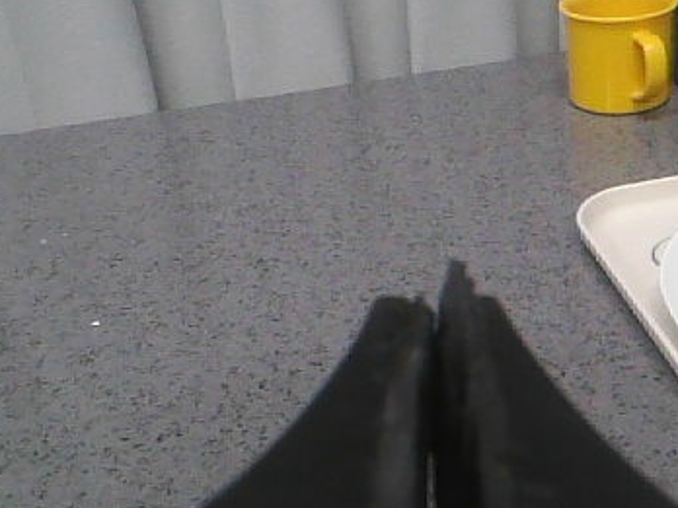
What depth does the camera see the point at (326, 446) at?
Roughly 8.4cm.
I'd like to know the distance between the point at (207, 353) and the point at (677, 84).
Roughly 38.9cm.
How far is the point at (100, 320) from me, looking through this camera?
Roughly 48.0cm.
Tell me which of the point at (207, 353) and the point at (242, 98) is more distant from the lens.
The point at (242, 98).
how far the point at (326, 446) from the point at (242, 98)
Roughly 65.9cm.
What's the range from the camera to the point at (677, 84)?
Roughly 64.1cm.
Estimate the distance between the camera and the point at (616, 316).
Roughly 41.9cm.
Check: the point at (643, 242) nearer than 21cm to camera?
No.
